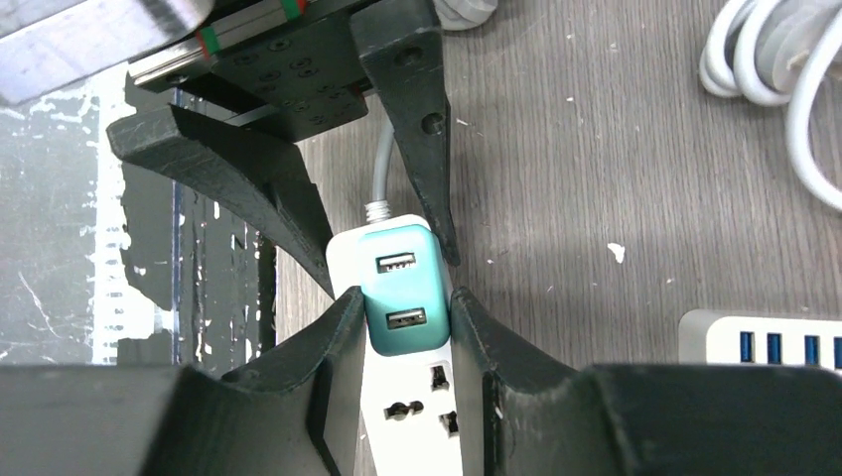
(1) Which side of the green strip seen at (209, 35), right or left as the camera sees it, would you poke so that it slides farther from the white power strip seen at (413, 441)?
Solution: Right.
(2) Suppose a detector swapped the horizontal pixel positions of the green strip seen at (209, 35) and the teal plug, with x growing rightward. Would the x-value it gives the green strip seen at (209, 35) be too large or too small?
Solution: Too large.
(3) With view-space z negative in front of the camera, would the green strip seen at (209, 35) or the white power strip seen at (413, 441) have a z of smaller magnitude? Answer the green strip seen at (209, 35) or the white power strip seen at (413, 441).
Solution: The green strip.
